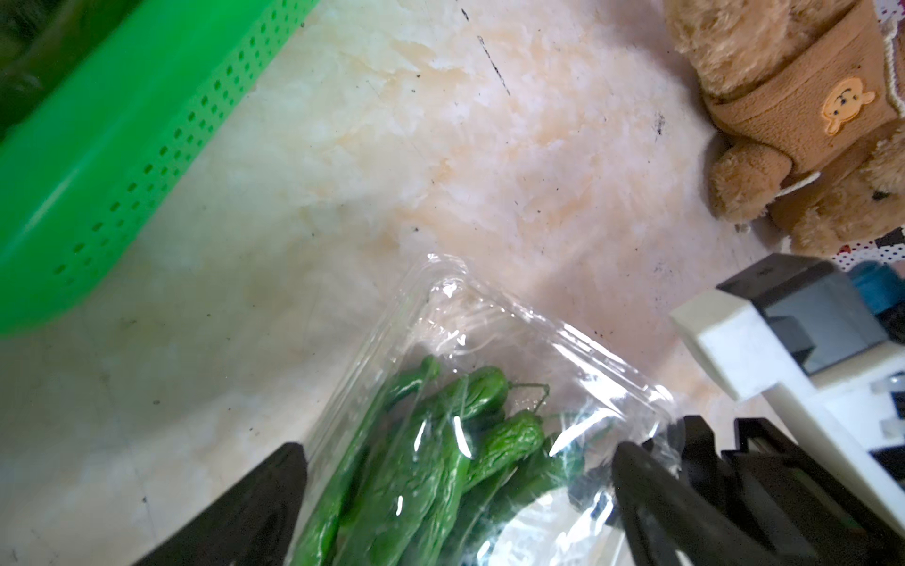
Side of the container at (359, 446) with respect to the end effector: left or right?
left
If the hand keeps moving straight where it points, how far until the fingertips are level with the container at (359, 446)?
approximately 2.7 centimeters
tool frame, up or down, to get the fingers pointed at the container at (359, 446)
down
